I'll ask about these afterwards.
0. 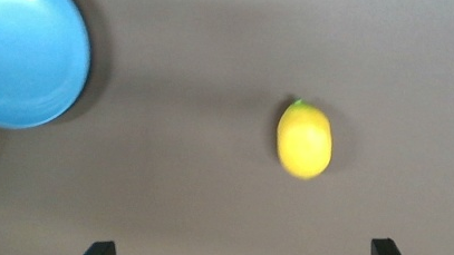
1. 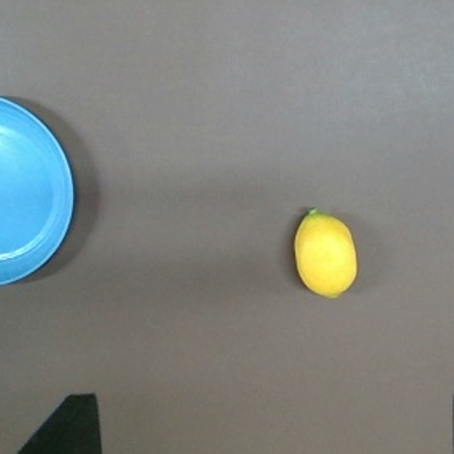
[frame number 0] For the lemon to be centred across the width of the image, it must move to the left.
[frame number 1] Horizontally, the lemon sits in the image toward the right.
